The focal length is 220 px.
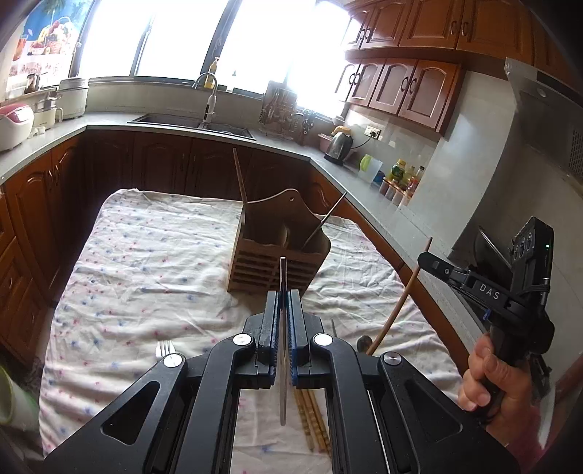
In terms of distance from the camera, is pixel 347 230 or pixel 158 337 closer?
pixel 158 337

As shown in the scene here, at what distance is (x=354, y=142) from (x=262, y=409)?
6.474 feet

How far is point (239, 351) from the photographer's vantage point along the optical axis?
0.231ft

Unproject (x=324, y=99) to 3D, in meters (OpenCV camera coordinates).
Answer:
(0.413, -1.296, 1.776)

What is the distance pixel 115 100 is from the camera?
116.4cm

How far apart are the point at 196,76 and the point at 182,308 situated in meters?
1.90

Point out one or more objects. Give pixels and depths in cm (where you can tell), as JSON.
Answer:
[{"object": "cloth-covered table", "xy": [146, 263], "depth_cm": 36.3}, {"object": "sink", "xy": [190, 122]}, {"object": "fork", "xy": [165, 350]}, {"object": "flat metal utensil", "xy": [283, 339]}, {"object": "wooden utensil holder", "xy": [279, 248], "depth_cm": 34.3}, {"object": "grey counter", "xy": [364, 193]}]

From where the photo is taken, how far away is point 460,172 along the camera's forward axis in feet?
2.34

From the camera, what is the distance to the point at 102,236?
365mm

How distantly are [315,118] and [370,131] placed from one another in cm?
47.1

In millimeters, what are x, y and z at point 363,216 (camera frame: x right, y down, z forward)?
(336, -92, 871)

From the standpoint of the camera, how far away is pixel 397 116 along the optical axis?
1.00 meters

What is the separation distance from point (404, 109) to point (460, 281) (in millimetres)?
1196

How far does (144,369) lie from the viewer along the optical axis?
0.714 ft

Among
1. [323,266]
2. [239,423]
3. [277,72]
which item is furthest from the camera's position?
[277,72]

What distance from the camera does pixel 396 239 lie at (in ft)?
2.34

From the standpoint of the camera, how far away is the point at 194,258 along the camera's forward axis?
41.8 cm

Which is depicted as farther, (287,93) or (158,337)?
(287,93)
